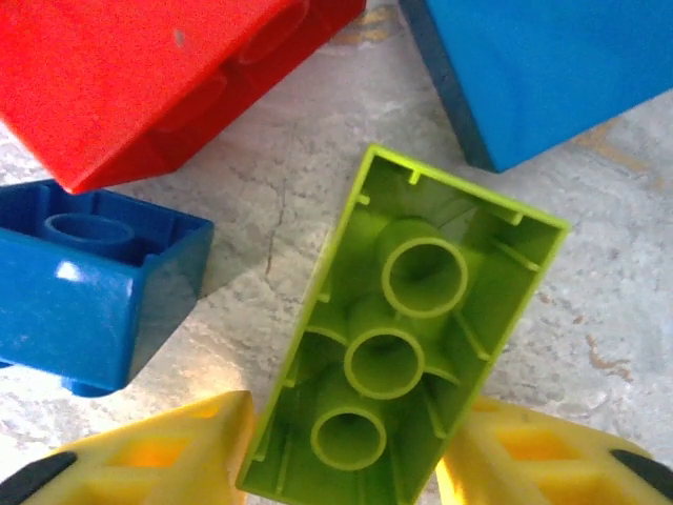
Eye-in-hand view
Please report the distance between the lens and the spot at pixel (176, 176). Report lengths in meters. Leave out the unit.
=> 0.080
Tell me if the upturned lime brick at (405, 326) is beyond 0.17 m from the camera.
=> No.
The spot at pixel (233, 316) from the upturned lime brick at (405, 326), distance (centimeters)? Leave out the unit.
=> 3.8
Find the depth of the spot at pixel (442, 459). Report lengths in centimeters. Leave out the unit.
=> 7.7
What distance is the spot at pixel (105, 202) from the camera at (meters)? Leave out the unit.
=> 0.078
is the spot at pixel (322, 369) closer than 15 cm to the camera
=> Yes.
